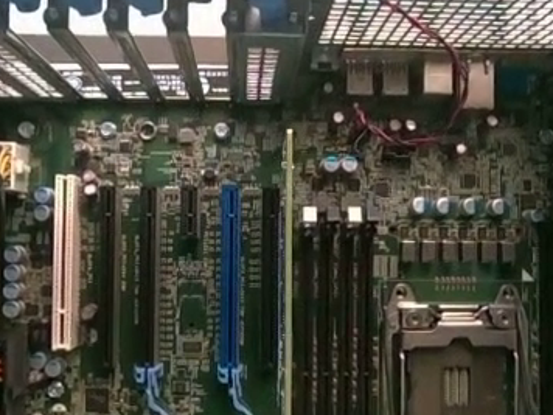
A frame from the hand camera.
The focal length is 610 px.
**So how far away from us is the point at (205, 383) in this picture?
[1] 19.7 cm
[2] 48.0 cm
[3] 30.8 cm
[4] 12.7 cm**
3

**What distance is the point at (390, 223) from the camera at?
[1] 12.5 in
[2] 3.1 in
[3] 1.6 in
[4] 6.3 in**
1

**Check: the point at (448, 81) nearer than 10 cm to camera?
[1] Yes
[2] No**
2

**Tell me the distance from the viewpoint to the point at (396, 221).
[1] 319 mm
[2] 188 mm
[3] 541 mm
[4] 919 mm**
1

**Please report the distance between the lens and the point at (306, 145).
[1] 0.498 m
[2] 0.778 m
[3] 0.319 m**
3

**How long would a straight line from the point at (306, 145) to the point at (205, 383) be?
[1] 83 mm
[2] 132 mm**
2

